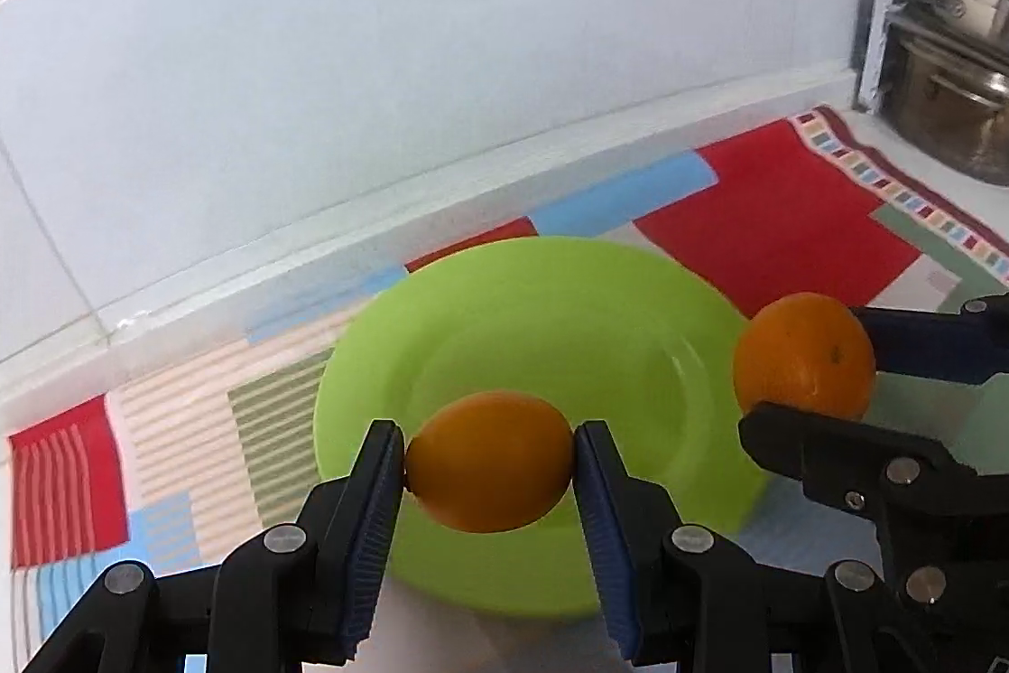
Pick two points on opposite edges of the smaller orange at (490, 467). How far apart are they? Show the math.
Physical size ≈ 3.0 cm
Edge pixels: (485, 392), (495, 533)
Size in pixels = sqrt((495 - 485)^2 + (533 - 392)^2) = 141 px
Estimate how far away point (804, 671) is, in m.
0.056
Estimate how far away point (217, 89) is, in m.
0.240
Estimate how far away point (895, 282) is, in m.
0.298
